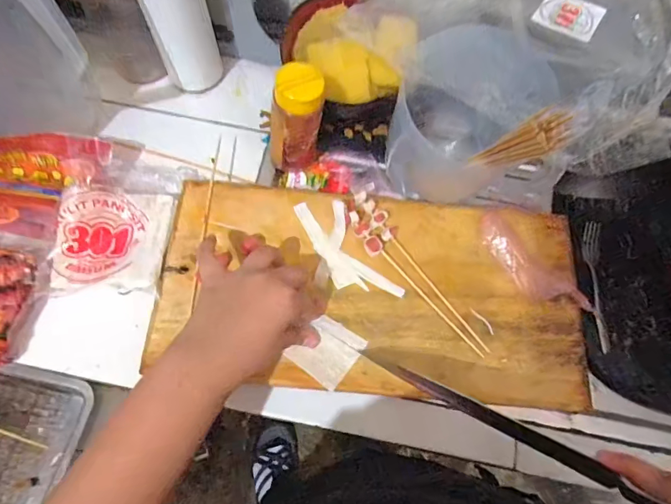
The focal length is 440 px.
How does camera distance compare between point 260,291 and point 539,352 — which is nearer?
point 260,291

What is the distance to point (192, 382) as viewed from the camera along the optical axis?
0.972 ft

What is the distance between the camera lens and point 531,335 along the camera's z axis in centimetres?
40.2

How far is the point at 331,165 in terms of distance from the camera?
493 mm

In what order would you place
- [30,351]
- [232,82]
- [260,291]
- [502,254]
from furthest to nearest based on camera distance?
1. [30,351]
2. [232,82]
3. [502,254]
4. [260,291]

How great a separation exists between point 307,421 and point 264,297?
13.7cm

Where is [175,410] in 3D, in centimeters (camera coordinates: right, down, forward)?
(-10.5, 10.4, 28.7)

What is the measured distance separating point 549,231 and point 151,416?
39.6cm

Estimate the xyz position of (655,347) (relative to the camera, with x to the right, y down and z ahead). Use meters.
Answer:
(0.399, 0.119, 0.543)

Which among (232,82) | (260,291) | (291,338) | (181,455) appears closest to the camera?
(181,455)

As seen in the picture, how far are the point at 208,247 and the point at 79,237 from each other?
0.139 meters

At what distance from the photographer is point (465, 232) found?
0.432 meters

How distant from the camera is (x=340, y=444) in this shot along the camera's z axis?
0.365 meters

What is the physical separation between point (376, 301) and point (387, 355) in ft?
0.164

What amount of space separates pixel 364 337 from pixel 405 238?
10.6 centimetres

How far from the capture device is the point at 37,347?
595 millimetres

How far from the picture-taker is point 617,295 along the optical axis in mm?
564

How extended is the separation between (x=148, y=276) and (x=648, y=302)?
60.7 cm

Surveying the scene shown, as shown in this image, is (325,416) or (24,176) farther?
(24,176)

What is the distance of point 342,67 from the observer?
45.1 centimetres

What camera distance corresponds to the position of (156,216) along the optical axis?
1.410ft

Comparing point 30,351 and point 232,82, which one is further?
point 30,351

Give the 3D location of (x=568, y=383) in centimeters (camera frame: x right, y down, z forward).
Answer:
(20.9, 11.7, 38.9)
